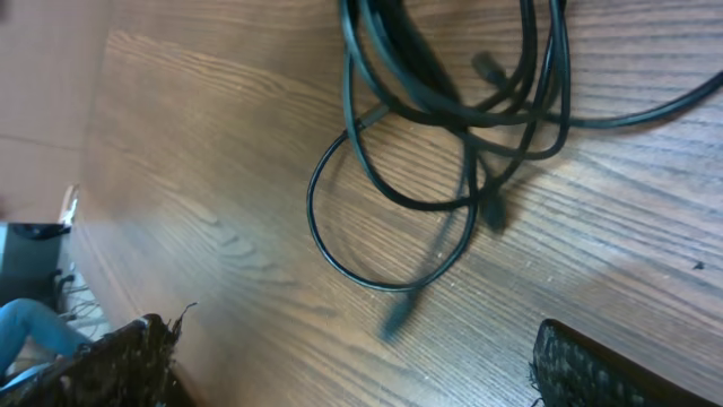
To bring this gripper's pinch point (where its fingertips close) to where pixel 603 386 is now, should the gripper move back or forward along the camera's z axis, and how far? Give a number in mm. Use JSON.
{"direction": "back", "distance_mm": 26}

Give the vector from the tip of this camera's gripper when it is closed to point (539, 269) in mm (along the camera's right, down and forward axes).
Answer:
(100, 2, 106)

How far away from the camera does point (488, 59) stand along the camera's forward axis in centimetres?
22.3

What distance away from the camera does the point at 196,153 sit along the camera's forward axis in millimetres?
424

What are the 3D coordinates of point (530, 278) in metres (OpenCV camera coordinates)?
(0.096, 0.043, 0.203)

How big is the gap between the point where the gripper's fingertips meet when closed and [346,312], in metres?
0.192

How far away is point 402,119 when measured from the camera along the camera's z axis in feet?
0.847

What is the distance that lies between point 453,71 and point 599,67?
0.081m

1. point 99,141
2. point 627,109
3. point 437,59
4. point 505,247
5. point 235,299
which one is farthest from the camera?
point 99,141

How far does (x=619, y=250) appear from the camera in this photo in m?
0.179

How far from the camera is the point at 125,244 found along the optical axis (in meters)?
0.532

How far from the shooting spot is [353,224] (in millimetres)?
280

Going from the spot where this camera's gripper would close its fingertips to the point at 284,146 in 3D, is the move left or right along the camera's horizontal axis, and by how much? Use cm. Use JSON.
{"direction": "left", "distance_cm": 6.7}

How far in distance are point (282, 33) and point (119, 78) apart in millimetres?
397

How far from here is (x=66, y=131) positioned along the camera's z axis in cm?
64.6

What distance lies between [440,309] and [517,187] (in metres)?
0.090

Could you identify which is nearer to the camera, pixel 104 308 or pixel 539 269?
pixel 539 269

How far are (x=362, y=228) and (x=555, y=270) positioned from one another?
13.1cm

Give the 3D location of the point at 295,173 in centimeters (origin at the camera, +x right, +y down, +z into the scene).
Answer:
(-5.5, -2.5, 32.1)

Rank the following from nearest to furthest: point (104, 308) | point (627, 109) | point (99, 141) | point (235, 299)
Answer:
point (627, 109)
point (235, 299)
point (104, 308)
point (99, 141)

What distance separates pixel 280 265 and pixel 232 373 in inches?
5.18

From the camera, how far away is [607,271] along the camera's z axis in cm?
18.1

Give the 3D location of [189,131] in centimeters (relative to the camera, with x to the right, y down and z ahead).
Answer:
(-20.2, -8.4, 43.8)

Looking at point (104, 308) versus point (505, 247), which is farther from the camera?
point (104, 308)

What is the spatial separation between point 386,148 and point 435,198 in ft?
0.174

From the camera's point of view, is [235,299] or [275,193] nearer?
[275,193]

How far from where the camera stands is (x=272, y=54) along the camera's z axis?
0.350 m
